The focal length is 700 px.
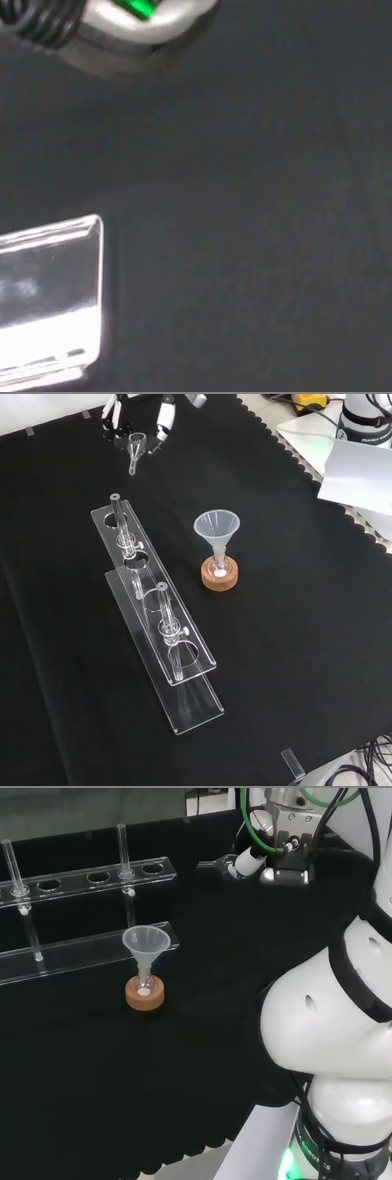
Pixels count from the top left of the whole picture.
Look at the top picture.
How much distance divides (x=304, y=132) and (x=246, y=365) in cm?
16.1

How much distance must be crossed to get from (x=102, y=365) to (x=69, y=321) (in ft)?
0.111

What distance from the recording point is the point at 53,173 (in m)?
0.455

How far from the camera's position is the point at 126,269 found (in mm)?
385

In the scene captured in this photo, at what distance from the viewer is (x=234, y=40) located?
1.675 ft

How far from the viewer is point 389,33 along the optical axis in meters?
0.475

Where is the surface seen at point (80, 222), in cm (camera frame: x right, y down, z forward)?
(-6.7, 1.6, 41.6)

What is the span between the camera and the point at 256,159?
421mm

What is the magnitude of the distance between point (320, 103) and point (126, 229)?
0.479 ft

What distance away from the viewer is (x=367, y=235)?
362 mm

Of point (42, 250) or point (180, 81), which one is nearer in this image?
point (42, 250)

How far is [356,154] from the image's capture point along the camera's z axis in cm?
40.4

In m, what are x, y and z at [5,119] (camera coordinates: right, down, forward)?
(-0.132, -0.053, 0.507)

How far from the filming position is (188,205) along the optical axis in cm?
40.8

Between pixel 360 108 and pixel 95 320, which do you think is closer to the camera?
pixel 95 320

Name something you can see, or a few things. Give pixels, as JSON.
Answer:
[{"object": "clear test tube rack", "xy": [13, 304]}]

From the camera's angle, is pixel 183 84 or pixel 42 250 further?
pixel 183 84
